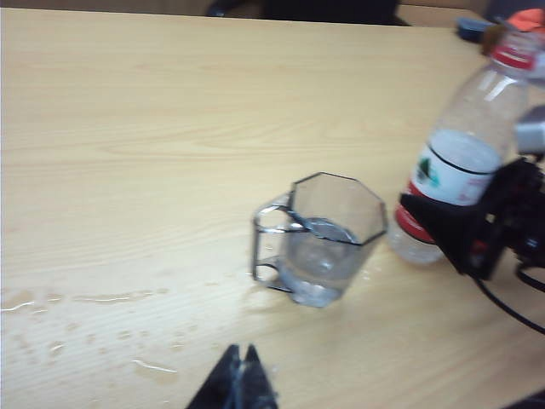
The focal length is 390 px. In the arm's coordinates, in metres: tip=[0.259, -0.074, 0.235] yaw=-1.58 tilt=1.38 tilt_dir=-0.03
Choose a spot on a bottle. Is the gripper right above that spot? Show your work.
Bottle: pixel (468, 145)
Going straight down, the gripper lands: below the image
Gap right in the image ≈ 0.176 m
Gap up in the image ≈ 0.242 m
Image right, in the arm's axes = (cos(yaw), sin(yaw)) = (cos(-1.58), sin(-1.58)) = (-0.009, -1.000)
Image up, in the arm's axes = (-sin(yaw), cos(yaw)) = (1.000, -0.009)
Move = gap right × image right + gap up × image up = 0.176 × (-0.009, -1.000) + 0.242 × (1.000, -0.009) = (0.240, -0.178) m
Goal = tip + move = (0.259, -0.074) + (0.240, -0.178) = (0.499, -0.252) m
Distance to move = √(0.240² + (-0.178)²) = 0.299 m
Lined up (within 0.02 m)? 0.299 ≥ 0.02, so no
